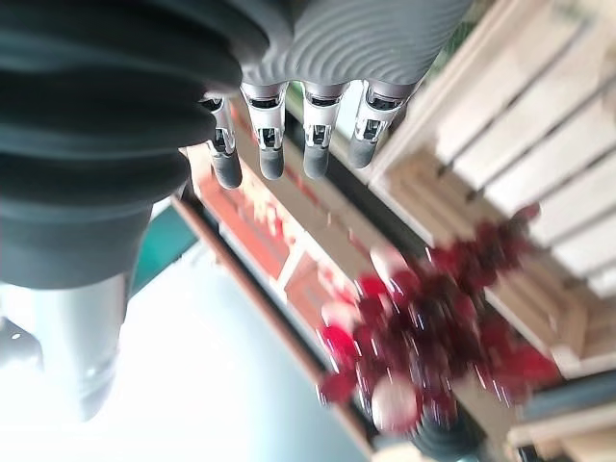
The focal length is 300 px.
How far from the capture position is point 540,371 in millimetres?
213

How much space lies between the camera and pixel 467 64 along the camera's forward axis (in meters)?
0.423

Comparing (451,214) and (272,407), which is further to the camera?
(272,407)

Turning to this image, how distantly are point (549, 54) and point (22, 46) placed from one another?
0.641 meters

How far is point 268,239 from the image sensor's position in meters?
1.002

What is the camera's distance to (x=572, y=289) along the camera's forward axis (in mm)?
568

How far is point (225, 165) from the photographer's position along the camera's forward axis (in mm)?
162

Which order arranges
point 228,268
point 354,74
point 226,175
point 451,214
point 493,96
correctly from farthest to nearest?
point 228,268
point 451,214
point 493,96
point 226,175
point 354,74

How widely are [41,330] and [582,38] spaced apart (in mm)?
657

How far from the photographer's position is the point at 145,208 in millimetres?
67

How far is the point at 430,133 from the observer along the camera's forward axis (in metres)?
0.603

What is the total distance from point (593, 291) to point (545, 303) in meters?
0.074

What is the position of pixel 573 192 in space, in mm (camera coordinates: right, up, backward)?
(456, 88, -505)

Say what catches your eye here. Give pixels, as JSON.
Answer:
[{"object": "red grapes", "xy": [423, 328]}]

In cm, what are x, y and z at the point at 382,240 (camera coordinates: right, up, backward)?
(18.0, 1.2, -61.7)

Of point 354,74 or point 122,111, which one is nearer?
point 122,111

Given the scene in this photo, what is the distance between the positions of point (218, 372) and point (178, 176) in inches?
46.76

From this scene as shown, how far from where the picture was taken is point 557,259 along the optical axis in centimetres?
56.1
